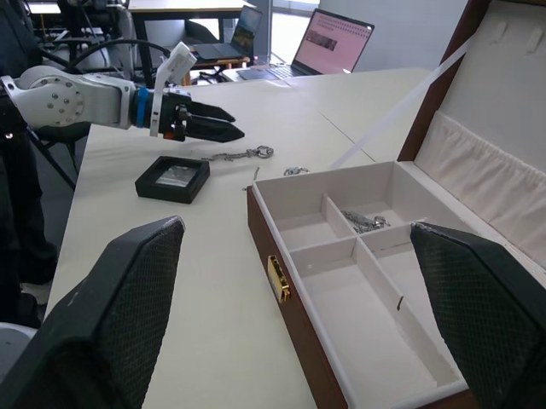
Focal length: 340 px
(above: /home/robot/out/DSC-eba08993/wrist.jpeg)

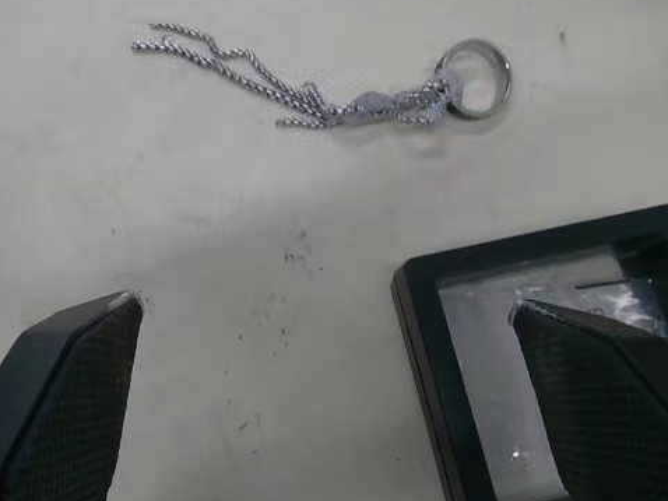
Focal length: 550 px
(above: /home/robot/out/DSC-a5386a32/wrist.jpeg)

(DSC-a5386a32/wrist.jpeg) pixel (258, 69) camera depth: 164 mm.
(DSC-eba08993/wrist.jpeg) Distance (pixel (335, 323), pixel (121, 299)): 231 mm.
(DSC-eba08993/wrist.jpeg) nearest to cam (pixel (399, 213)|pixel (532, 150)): Pixel (532, 150).
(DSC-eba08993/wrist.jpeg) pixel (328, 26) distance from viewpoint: 1089 mm.
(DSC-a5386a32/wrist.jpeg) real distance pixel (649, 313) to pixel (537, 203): 41 mm.
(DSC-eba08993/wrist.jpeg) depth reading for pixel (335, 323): 264 mm.
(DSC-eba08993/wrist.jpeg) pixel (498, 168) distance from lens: 279 mm.
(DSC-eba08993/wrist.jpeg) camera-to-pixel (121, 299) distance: 61 mm.
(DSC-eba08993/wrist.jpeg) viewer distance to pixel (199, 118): 422 mm.
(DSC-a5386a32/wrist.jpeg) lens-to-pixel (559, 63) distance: 175 mm.
